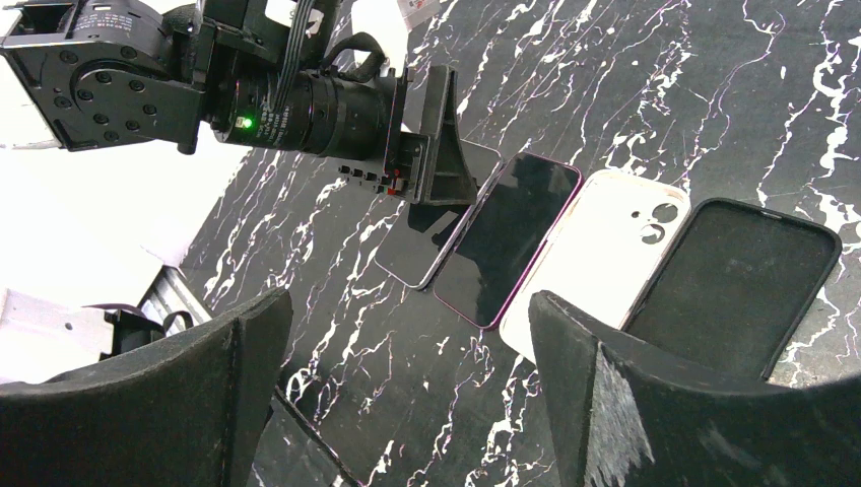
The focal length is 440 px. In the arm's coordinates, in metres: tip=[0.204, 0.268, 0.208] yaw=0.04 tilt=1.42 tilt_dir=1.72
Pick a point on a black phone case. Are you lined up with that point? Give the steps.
Black phone case: at (739, 210)
Where the gripper would land if lowered straight down: (583, 391)
Offset right in the image ≈ 0.118 m
Offset up in the image ≈ 0.094 m
Image right, in the arm's axes = (cos(yaw), sin(yaw)) = (cos(0.04), sin(0.04)) = (0.999, 0.040)
Image up, in the arm's axes = (-sin(yaw), cos(yaw)) = (-0.040, 0.999)
Move = offset right × image right + offset up × image up = 0.118 × (0.999, 0.040) + 0.094 × (-0.040, 0.999) = (0.114, 0.099) m
New position = tip + move = (0.204, 0.268) + (0.114, 0.099) = (0.318, 0.367) m
Length of the move = √(0.114² + 0.099²) = 0.151 m
Lined up (within 0.02 m)? 0.151 ≥ 0.02, so no
